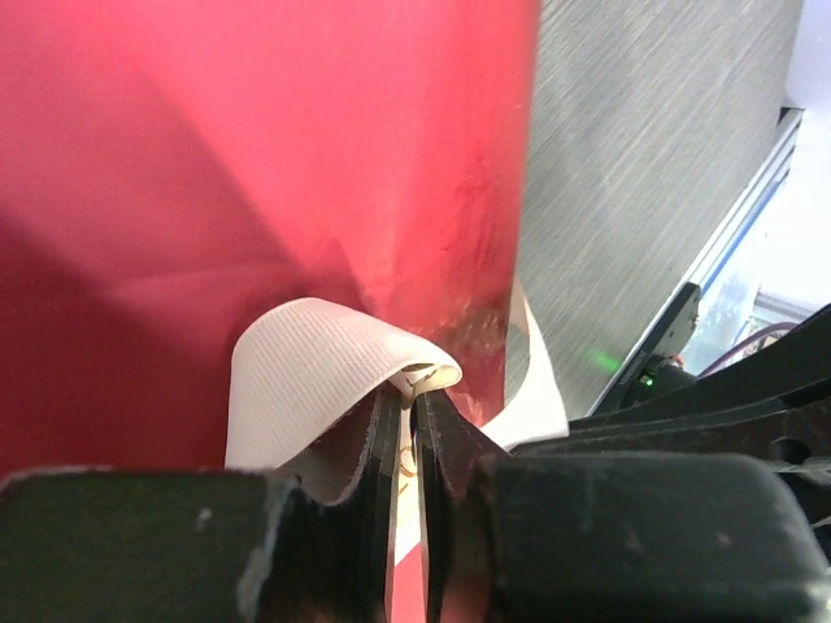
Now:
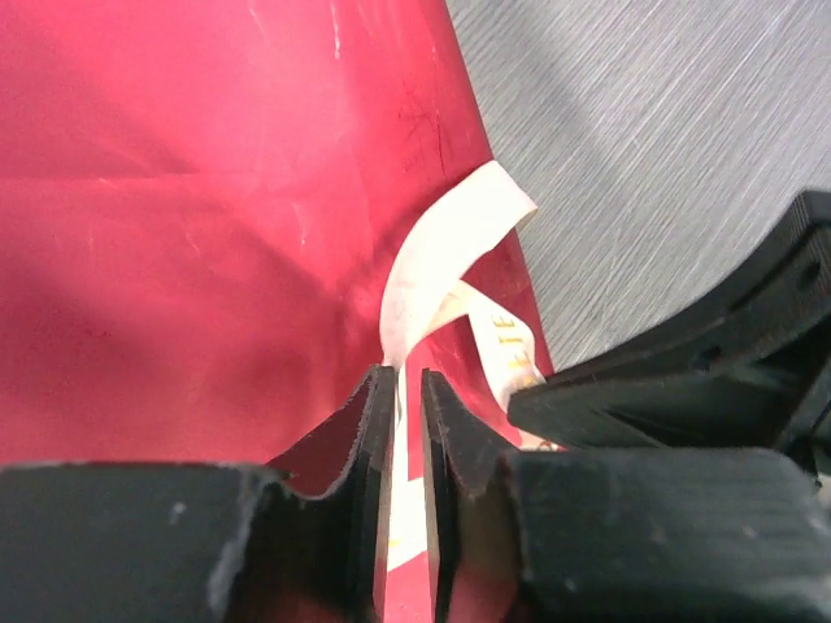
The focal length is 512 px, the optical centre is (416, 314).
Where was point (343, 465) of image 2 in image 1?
on the gripper
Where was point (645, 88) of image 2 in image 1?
[629, 129]
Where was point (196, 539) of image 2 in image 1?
on the gripper
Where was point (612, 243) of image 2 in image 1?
[565, 284]
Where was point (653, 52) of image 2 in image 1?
[644, 91]
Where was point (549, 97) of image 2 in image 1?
[555, 133]
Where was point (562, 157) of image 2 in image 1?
[550, 199]
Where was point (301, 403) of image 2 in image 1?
hidden
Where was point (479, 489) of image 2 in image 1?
on the gripper
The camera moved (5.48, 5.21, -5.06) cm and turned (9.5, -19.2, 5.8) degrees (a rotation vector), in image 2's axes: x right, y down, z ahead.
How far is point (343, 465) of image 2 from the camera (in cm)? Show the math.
Same point in image 1: it moves with the camera, so can't triangulate
Depth by eye ≈ 7.7 cm
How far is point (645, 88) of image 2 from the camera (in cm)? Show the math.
Same point in image 1: (629, 129)
Lens distortion: small
Without the rotation = (629, 129) rotated by (-9.5, 19.2, -5.8) degrees = (831, 158)
Parallax in x = 831 - 645 = 186 px
Pixels from centre = 831 - 416 = 415 px
Depth = (focal length * move right - pixels from centre * move ahead) / parallax = (512 * 5.48 - 415 * (-5.06)) / 186 = (2805.76 - (-2099.9)) / 186 = 4905.66 / 186 = 26.4 cm
